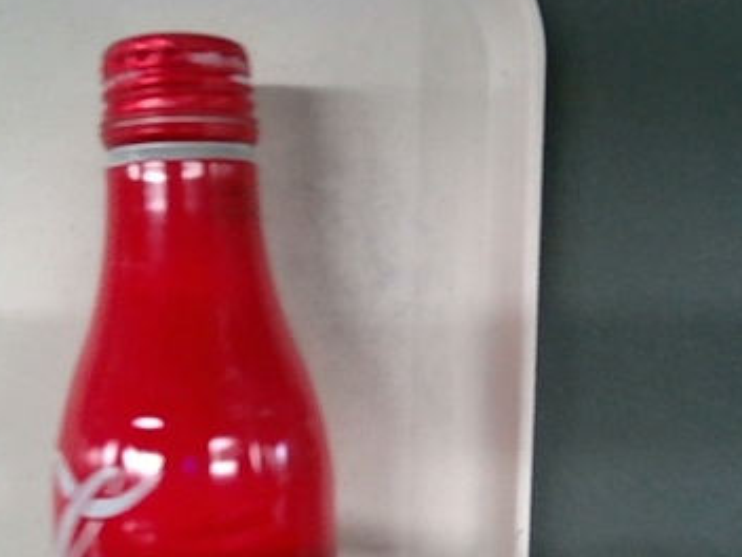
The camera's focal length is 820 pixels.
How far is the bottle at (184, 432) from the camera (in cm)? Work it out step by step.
Real size ≈ 4.5 cm
Edges: (59, 437), (321, 427)
Size in pixels = √((321 - 59)² + (437 - 427)²) = 262 px
Distance = focal length · real size / size in pixels = 820 · 4.5 / 262 = 14.1 cm
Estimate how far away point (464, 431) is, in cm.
18.2
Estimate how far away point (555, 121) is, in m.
0.179
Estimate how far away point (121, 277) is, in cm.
13.9
